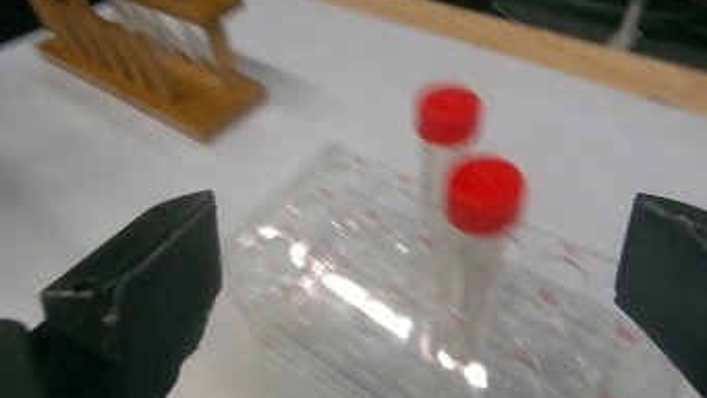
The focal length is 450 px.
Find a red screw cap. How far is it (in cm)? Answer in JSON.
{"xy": [488, 183], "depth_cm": 11.5}
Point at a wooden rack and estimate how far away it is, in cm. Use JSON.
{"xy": [185, 86], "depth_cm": 35.6}
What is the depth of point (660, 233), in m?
0.075
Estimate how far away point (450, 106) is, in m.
0.140
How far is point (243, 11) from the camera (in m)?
0.479
